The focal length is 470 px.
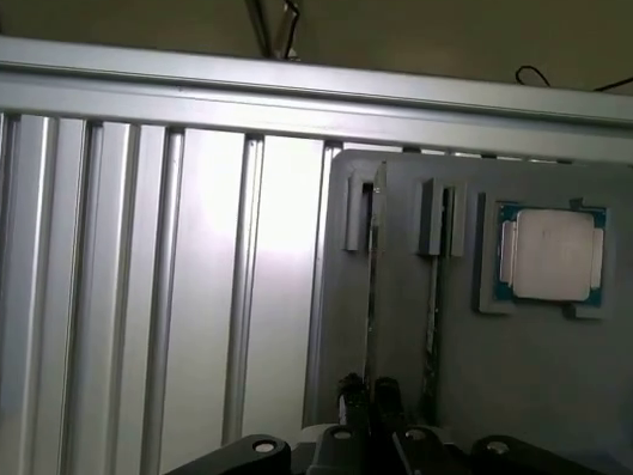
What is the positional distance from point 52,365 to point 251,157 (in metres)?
0.142

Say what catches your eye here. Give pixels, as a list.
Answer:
- ram (373, 280)

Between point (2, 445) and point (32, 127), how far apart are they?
0.157m

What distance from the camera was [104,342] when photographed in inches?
9.11

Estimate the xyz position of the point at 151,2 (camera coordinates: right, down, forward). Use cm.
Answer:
(-37.9, -53.9, 110.3)

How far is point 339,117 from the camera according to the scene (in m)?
0.237

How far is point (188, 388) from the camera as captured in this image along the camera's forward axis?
23.1 centimetres

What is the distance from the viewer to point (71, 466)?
9.03 inches

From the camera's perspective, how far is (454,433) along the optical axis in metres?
0.223

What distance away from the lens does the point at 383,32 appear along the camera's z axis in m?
1.095

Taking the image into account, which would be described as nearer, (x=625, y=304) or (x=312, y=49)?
(x=625, y=304)

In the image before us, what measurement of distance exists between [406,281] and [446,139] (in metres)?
0.075

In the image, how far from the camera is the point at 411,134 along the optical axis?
0.237m

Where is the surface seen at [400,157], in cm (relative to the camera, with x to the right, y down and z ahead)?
(4.0, -3.9, 22.8)

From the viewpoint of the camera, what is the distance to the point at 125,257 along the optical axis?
0.235 meters

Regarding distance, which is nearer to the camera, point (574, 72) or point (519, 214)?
point (519, 214)

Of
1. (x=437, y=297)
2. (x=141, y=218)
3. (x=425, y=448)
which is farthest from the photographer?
(x=141, y=218)

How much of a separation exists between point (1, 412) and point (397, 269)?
0.674 ft
